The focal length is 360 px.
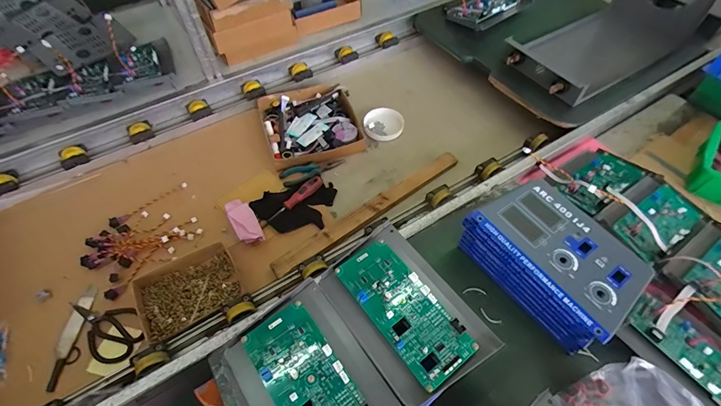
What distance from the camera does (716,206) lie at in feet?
2.373

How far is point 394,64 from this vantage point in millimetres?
1047

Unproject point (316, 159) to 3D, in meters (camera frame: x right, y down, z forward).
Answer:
(-0.104, -0.101, 0.843)

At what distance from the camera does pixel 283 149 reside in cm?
85.6

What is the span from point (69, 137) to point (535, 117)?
1064mm

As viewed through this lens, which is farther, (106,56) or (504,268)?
(106,56)

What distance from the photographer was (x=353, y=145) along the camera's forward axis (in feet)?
2.846

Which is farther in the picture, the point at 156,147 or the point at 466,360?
the point at 156,147

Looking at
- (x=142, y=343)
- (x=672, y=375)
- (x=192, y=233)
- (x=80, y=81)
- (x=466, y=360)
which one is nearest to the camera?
(x=466, y=360)

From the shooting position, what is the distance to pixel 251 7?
856 millimetres

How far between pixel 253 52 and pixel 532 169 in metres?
0.766

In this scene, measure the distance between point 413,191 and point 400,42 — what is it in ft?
1.782

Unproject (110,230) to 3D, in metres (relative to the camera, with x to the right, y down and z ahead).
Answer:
(-0.508, 0.057, 0.733)

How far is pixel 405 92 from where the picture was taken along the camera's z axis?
1.005m

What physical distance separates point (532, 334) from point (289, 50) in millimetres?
891

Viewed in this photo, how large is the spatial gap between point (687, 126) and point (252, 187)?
1053 mm

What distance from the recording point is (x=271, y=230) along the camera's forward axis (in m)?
0.755

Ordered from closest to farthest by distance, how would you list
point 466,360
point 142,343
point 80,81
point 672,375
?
point 466,360, point 672,375, point 142,343, point 80,81

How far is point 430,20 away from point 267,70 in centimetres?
52.9

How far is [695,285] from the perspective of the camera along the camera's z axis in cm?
58.4

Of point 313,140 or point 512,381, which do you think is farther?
point 313,140

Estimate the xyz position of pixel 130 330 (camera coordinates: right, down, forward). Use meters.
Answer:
(-0.403, 0.224, 0.629)

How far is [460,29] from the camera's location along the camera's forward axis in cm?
106.0
